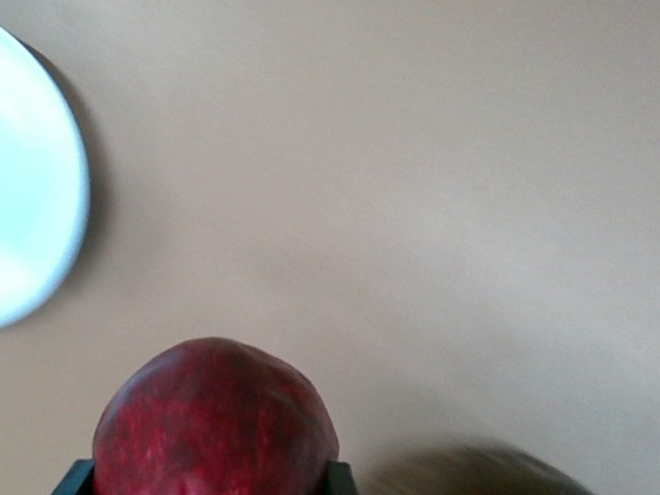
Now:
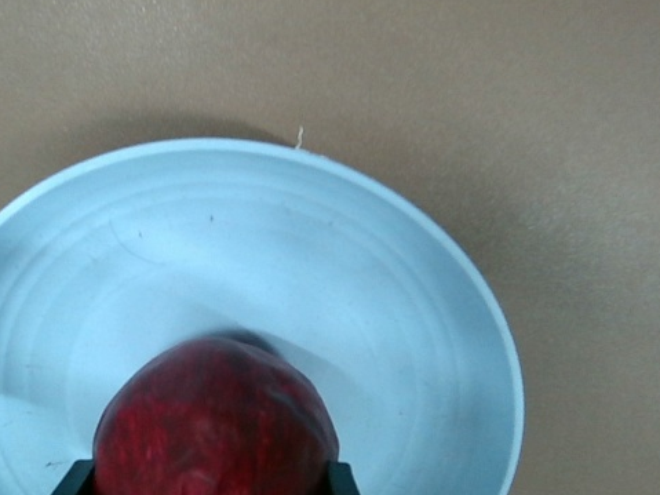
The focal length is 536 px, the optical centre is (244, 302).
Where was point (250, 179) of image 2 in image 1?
out of view
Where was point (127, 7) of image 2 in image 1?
out of view
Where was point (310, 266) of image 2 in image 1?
out of view
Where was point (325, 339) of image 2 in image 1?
out of view
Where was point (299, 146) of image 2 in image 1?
out of view
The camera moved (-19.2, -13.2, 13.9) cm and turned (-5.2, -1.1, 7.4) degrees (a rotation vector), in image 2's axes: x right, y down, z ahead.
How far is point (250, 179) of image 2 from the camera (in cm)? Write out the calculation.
In image 1: out of view, so can't triangulate
Estimated depth ≈ 16.1 cm
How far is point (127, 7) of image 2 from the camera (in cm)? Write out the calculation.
In image 1: out of view, so can't triangulate
Estimated depth ≈ 15.5 cm
